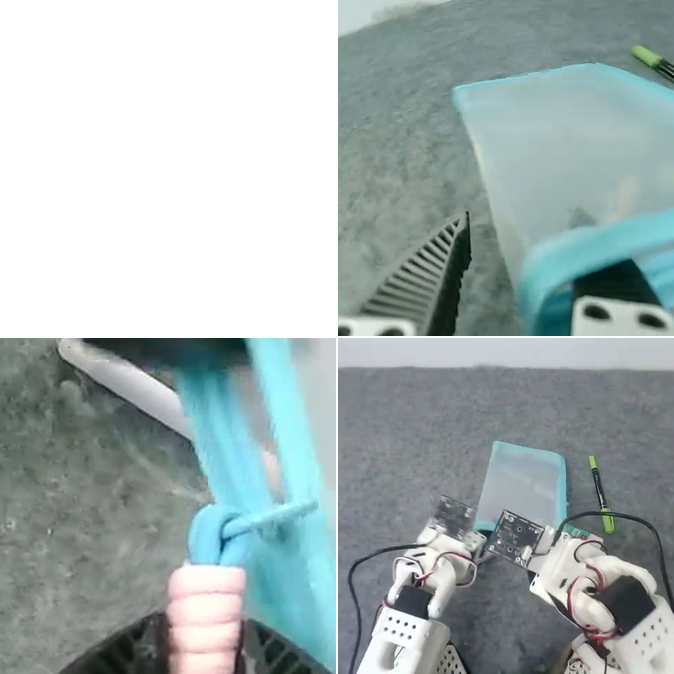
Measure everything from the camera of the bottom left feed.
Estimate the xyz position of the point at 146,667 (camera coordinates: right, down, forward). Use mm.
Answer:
(-4, 29, 118)

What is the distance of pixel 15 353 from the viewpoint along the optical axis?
0.248 m

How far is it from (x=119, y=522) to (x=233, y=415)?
0.094 metres

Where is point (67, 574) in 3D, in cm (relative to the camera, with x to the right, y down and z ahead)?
(-3.6, 2.5, 24.3)

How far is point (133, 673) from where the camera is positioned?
0.376 ft

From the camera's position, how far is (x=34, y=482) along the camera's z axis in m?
0.245

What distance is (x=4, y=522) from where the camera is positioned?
0.242 metres

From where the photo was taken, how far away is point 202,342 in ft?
0.503

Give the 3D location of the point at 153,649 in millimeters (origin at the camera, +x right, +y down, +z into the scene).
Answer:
(-3, 27, 121)

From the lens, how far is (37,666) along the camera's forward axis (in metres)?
0.239

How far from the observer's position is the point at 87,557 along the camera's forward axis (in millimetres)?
245

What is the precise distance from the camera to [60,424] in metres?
0.249

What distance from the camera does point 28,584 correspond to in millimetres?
241

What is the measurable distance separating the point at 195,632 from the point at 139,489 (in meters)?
0.126

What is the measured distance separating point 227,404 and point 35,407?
0.104 metres

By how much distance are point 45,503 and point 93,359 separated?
5.5cm

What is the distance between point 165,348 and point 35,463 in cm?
10.9
